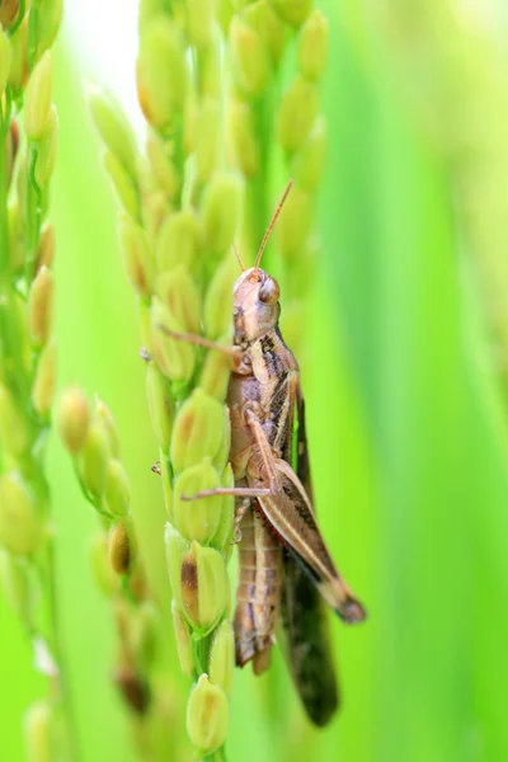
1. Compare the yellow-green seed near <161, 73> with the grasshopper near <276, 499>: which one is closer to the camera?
The yellow-green seed, by the look of it.
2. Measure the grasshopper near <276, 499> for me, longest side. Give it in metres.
Maybe 0.050 m.
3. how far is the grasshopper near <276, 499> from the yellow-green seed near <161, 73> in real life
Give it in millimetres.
My estimate is 50 mm.
